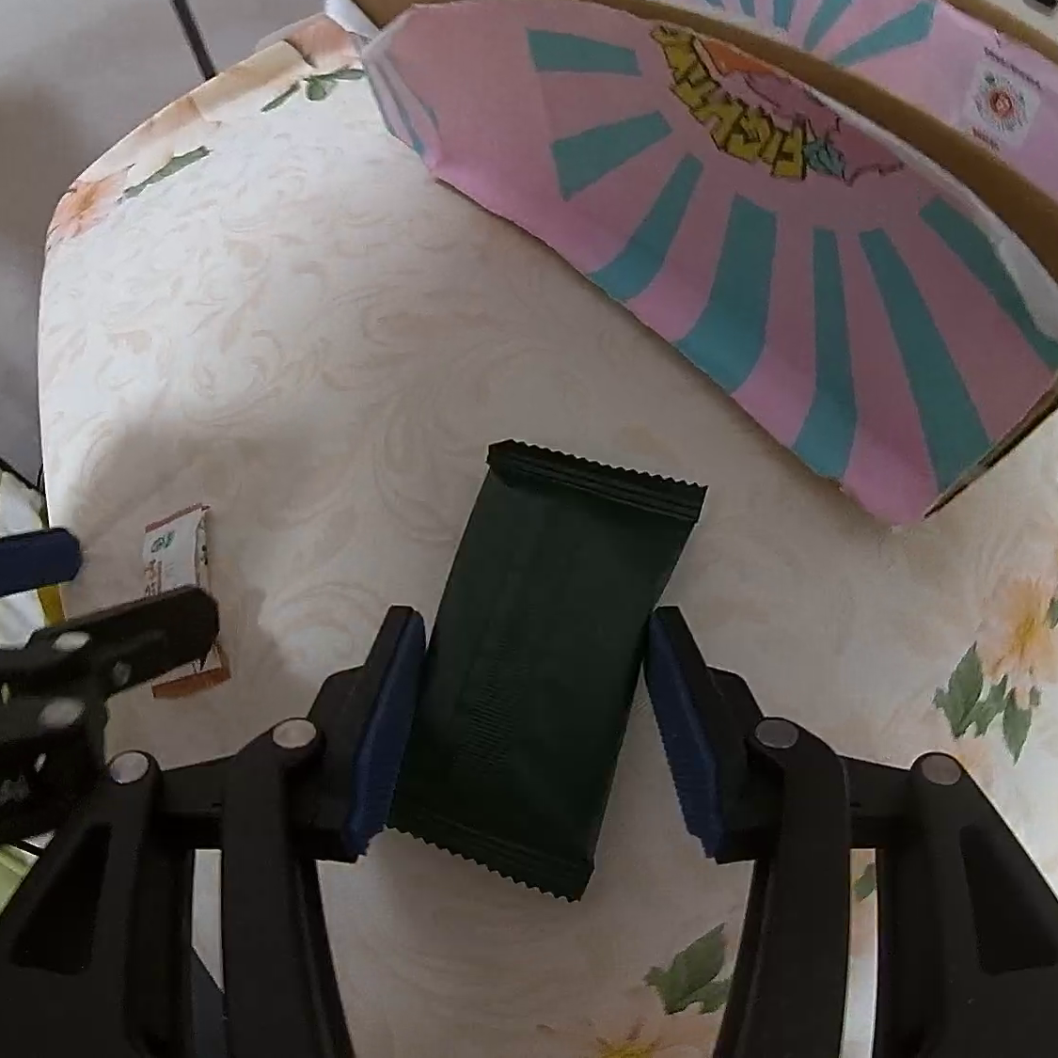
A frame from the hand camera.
Measured point to point, the dark green snack packet at (558, 673) and the white packet at (177, 560) are 12 cm apart.
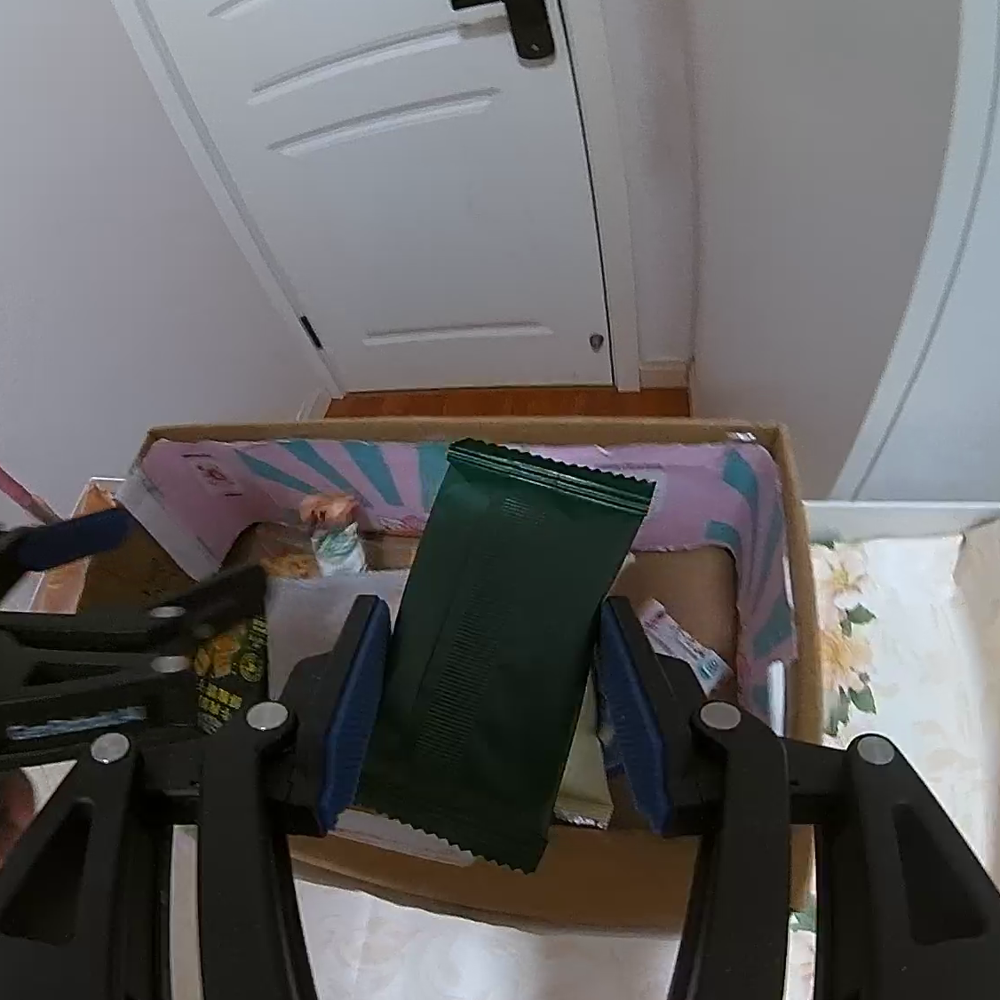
Measured point to point, the dark green packet at (504, 650) and the cream pouch at (584, 778) are 13 cm apart.
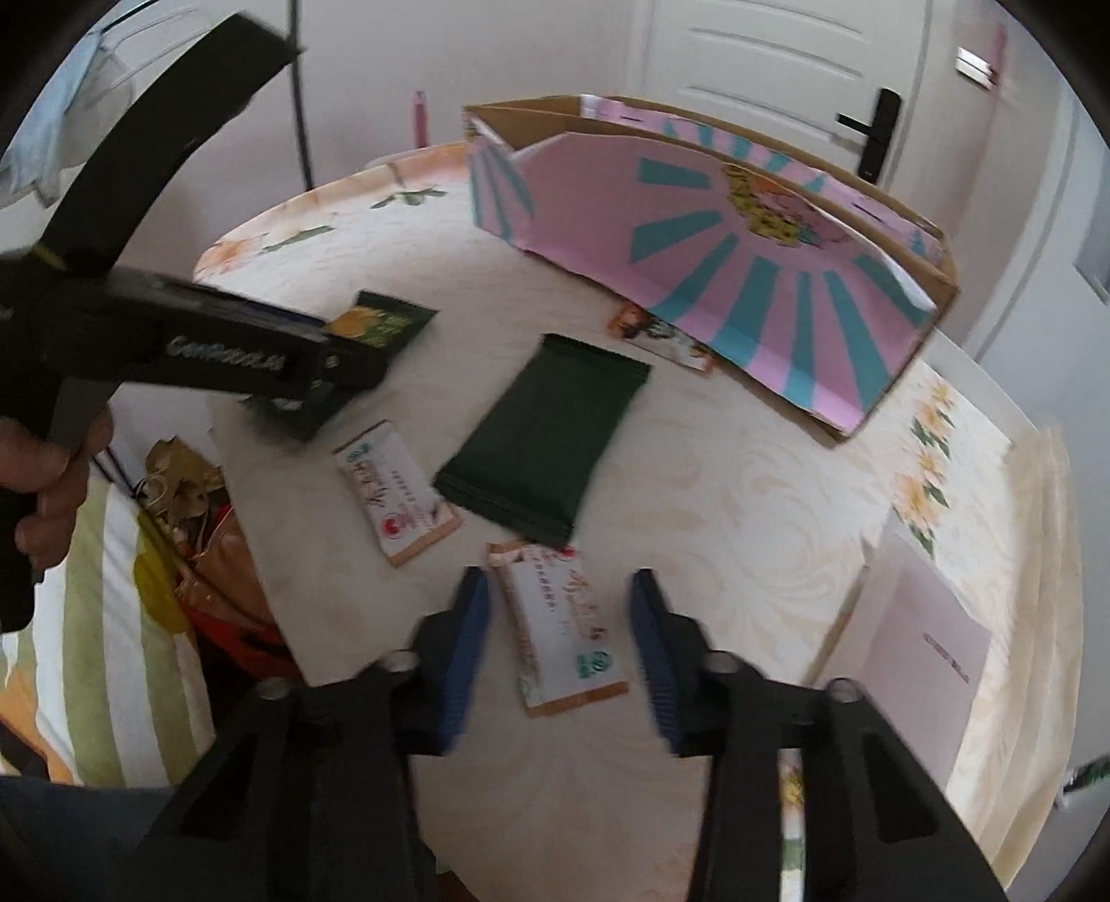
Measured point to point, the white snack bar at (562, 625) and the small colourful packet at (660, 334) are 15 cm apart.
